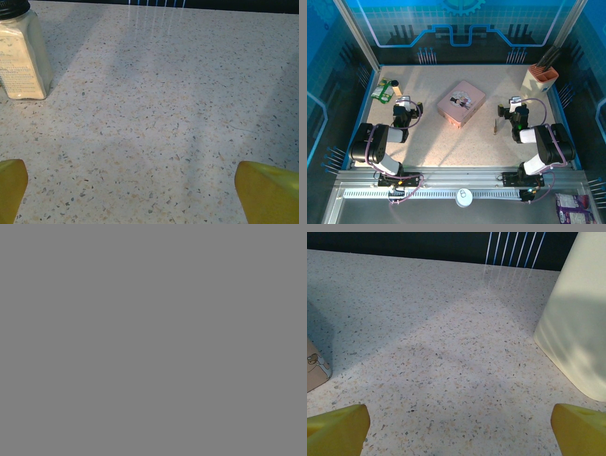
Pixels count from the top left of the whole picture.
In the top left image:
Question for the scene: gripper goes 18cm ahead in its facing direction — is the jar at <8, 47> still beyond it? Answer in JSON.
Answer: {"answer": false}
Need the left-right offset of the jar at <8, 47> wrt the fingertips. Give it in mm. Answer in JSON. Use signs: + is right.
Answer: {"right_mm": -103}
